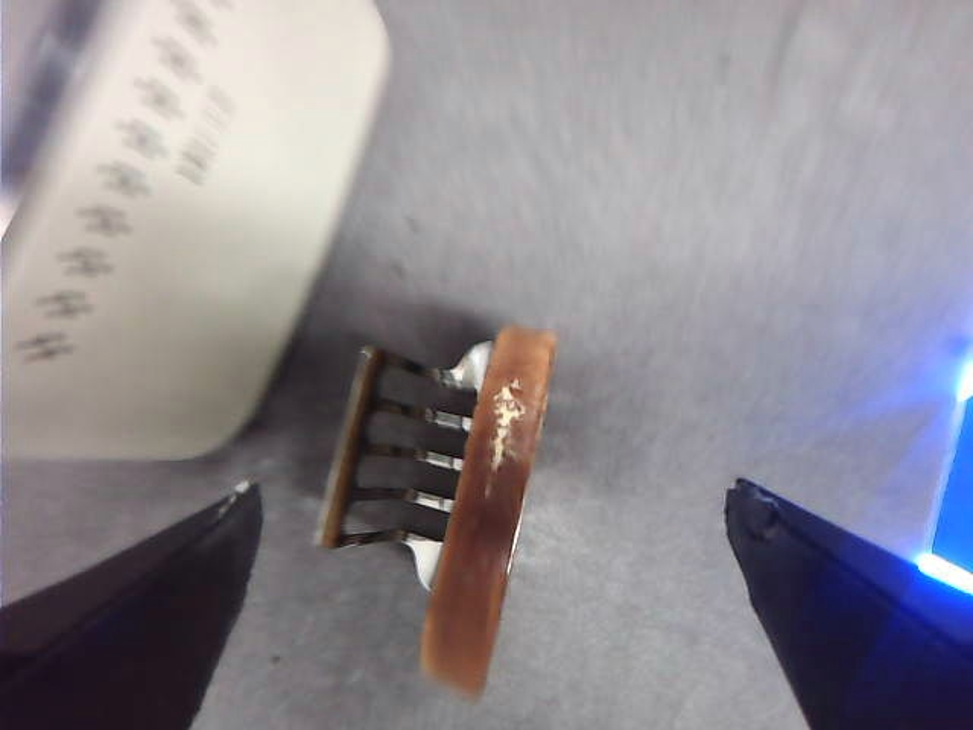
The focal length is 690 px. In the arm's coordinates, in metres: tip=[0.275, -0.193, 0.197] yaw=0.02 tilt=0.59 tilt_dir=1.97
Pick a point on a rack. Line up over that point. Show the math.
Rack: at (388, 449)
Going straight down, the gripper lands at: (600, 499)
Error right in the picture: about -0.089 m
Error up in the picture: about 0.022 m
Picture right, in the arm's axes = (cos(yaw), sin(yaw)) = (cos(0.02), sin(0.02)) = (1.000, 0.020)
Picture up, in the arm's axes = (-sin(yaw), cos(yaw)) = (-0.020, 1.000)
Move = error right * picture right + error up * picture up = -0.089 * (1.000, 0.020) + 0.022 * (-0.020, 1.000) = (-0.089, 0.020) m
New position = tip + move = (0.275, -0.193) + (-0.089, 0.020) = (0.186, -0.173) m
Length of the move = sqrt((-0.089)^2 + 0.020^2) = 0.091 m
Lined up before the move (within 0.02 m)? 0.091 >= 0.02, so no
